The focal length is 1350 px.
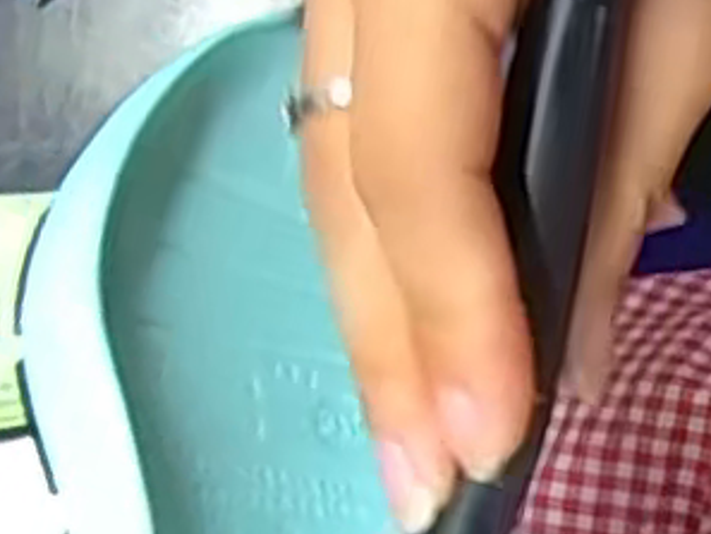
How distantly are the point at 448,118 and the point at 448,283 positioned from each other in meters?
0.021

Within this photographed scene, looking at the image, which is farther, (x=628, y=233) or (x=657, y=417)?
(x=657, y=417)

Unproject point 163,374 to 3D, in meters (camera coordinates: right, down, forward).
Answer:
(-0.033, 0.019, 0.234)

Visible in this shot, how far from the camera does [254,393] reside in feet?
0.804

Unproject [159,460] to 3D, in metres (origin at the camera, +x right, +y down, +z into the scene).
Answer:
(-0.031, 0.031, 0.218)

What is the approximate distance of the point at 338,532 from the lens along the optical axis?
0.758 ft

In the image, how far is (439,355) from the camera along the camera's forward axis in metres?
0.175

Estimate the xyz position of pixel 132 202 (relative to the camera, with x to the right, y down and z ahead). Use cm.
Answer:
(-4.0, -1.2, 24.8)

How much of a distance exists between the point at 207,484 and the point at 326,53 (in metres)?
0.080

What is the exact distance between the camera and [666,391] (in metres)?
0.465

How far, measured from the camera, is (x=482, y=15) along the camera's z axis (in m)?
0.167

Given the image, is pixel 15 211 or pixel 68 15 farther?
pixel 68 15

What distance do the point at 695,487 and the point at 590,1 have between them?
0.321 metres

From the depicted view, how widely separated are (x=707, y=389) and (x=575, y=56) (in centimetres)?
30.7

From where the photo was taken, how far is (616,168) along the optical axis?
186 millimetres

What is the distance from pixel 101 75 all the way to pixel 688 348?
0.875ft

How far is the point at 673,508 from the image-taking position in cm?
46.5

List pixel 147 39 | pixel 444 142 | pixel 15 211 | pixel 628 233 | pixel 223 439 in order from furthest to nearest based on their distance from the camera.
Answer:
pixel 147 39, pixel 15 211, pixel 223 439, pixel 628 233, pixel 444 142

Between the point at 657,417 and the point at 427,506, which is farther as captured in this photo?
the point at 657,417

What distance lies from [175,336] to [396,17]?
9.4 centimetres

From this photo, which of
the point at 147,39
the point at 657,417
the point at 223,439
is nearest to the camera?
the point at 223,439

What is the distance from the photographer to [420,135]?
166 mm

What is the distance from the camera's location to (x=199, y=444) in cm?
22.9
